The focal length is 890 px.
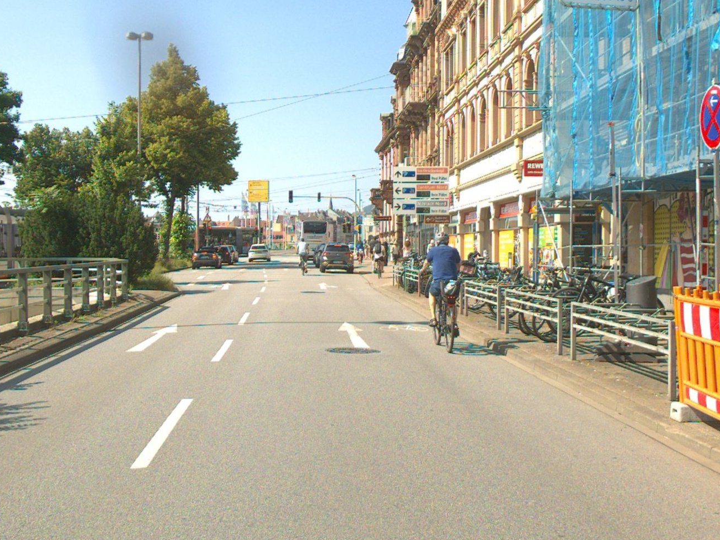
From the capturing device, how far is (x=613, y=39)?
17491 mm

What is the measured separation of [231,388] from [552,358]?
4489 mm

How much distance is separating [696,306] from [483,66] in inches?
1241

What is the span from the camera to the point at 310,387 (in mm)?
10053

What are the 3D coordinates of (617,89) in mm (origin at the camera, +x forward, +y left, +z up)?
(17321, -4943, 3297)

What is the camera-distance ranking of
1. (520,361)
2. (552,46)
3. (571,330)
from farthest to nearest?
(552,46), (571,330), (520,361)

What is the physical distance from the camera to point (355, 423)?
8124 millimetres

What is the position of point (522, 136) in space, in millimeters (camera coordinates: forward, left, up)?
(32286, -5842, 4588)

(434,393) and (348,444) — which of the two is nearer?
(348,444)

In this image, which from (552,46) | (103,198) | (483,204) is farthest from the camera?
(483,204)

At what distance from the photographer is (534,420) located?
8.33 metres

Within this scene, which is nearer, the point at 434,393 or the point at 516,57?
the point at 434,393

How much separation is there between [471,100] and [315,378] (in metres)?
31.7

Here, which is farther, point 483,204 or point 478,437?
point 483,204

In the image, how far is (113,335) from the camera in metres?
16.9

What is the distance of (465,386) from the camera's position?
406 inches

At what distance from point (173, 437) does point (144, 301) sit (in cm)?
1728

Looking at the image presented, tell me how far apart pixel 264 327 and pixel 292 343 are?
2.93 metres

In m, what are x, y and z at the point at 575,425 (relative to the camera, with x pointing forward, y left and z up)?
(8.21, -1.94, -1.34)

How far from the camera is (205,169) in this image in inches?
2208

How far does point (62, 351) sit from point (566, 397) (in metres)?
8.47

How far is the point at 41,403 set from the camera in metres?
9.54

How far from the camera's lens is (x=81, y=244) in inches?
1172
